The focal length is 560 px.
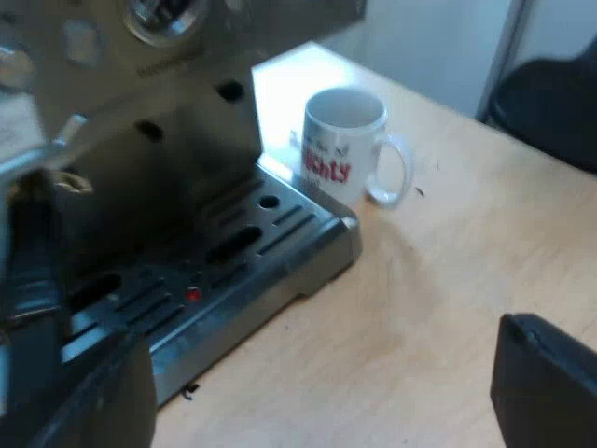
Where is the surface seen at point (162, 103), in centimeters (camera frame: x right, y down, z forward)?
(-7.1, -6.7, 28.1)

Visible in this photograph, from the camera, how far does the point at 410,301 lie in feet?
1.624

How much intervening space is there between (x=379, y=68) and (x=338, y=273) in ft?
3.750

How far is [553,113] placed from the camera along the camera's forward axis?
100.5cm

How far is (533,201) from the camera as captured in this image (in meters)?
0.601

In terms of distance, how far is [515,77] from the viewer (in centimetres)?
110.4

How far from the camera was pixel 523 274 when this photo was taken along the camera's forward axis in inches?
20.67

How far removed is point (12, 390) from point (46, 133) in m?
0.106

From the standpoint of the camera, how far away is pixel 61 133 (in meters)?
0.248

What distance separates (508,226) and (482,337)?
5.81 inches

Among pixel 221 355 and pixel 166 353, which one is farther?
pixel 221 355

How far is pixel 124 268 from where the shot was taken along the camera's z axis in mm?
431

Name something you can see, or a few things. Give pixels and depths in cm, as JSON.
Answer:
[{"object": "espresso machine", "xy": [186, 93], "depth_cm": 28.9}]

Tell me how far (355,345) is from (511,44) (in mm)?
1027

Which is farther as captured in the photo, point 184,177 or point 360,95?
point 360,95

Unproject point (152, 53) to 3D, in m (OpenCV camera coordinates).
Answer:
(-0.071, -0.085, 0.262)

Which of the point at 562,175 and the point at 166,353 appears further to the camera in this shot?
the point at 562,175

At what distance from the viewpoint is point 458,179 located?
620mm
